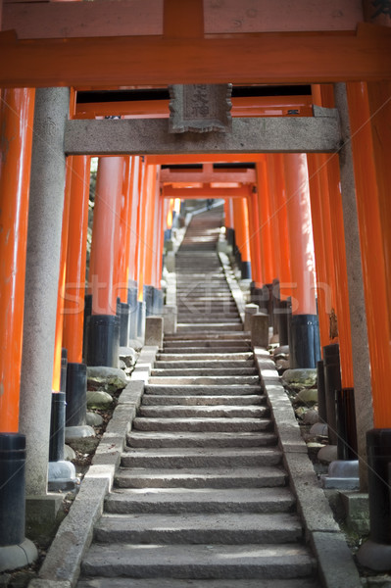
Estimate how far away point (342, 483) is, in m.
5.53
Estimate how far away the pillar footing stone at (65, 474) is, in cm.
568.0
